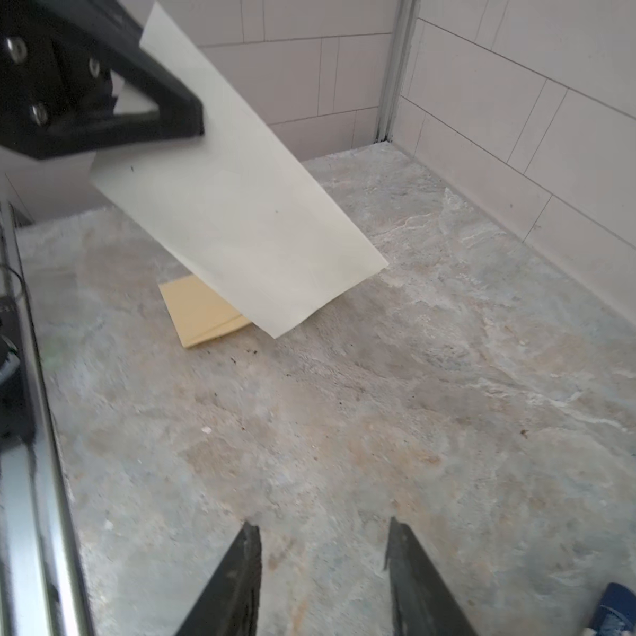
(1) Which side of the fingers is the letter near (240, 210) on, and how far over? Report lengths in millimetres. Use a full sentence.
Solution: Seen from the wrist camera, the letter near (240, 210) is offset from the fingertips by 39 millimetres left.
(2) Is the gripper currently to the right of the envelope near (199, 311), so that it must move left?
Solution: yes
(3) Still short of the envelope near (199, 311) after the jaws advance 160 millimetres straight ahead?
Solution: yes
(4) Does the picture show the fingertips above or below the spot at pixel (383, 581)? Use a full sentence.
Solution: The fingertips appear above the spot at pixel (383, 581) in the picture.
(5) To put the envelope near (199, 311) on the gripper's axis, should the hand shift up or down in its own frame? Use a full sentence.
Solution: In the gripper frame, pointing straight at the envelope near (199, 311) requires the gripper to move down.
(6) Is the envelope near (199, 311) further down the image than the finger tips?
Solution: No.
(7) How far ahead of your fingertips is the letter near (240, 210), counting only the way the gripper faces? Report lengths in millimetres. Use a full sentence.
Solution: For the fingertips to be even with the letter near (240, 210), the arm must advance 123 millimetres.
